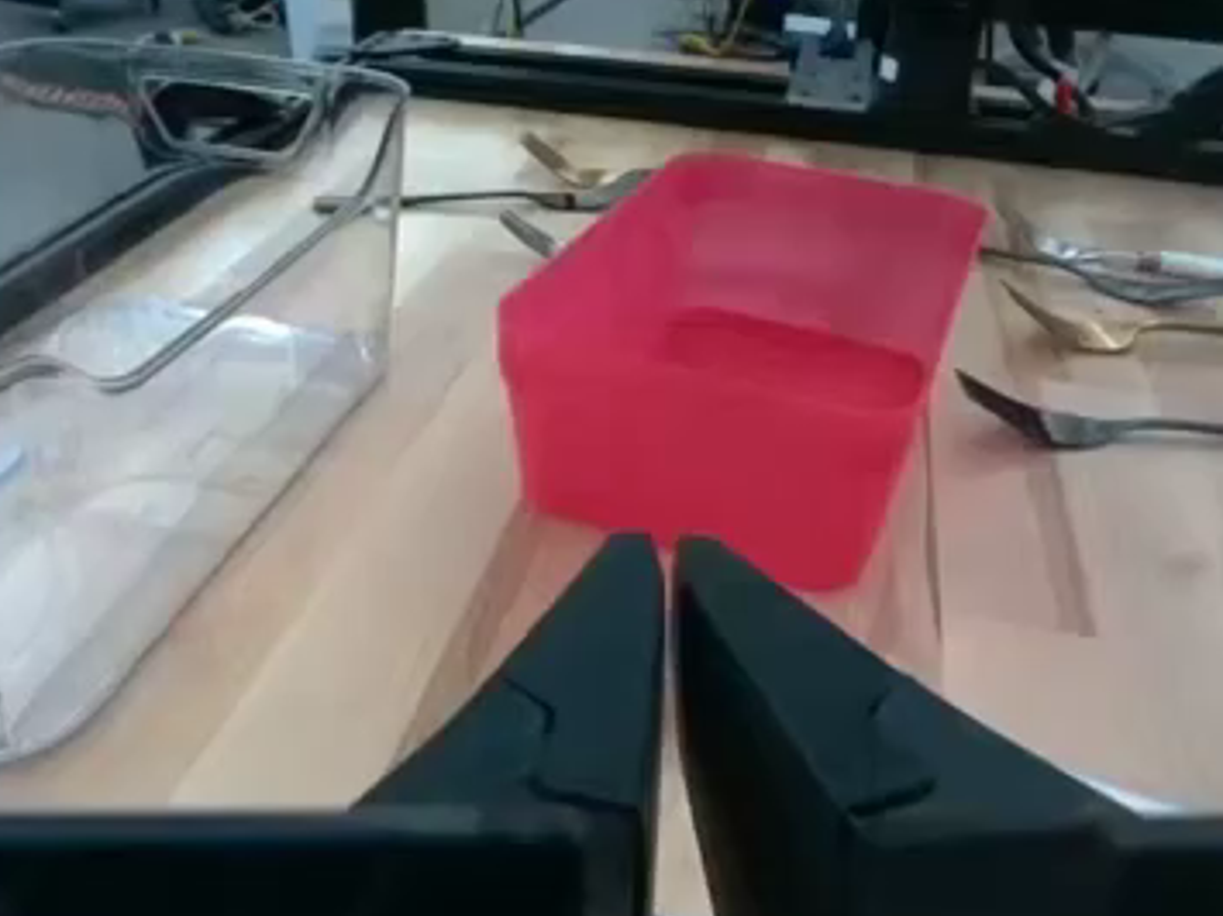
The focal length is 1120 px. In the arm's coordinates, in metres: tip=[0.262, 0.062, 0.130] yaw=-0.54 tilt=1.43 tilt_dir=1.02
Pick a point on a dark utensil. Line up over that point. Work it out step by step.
Dark utensil: pixel (1062, 428)
Going straight down, the gripper lands: below the picture
Offset right in the picture ≈ 0.177 m
Offset up in the picture ≈ 0.266 m
Picture right, in the arm's axes = (cos(yaw), sin(yaw)) = (cos(-0.54), sin(-0.54)) = (0.858, -0.514)
Picture up, in the arm's axes = (-sin(yaw), cos(yaw)) = (0.514, 0.858)
Move = offset right × picture right + offset up × picture up = 0.177 × (0.858, -0.514) + 0.266 × (0.514, 0.858) = (0.289, 0.137) m
Target = tip + move = (0.262, 0.062) + (0.289, 0.137) = (0.551, 0.199) m
Distance to move = √(0.289² + 0.137²) = 0.320 m
Lined up to begin with (within 0.02 m)? 0.320 ≥ 0.02, so no
